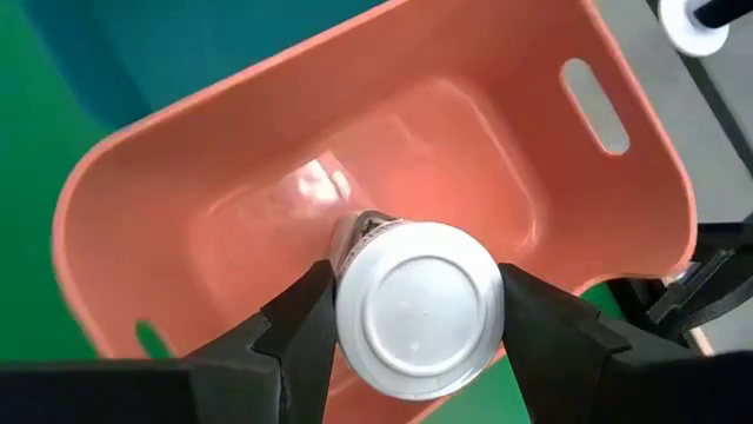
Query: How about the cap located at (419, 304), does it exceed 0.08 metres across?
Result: No
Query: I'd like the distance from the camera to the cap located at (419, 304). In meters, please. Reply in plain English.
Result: It's 0.091 metres away.
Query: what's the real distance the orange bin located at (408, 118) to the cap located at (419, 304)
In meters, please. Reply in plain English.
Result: My estimate is 0.140 metres.
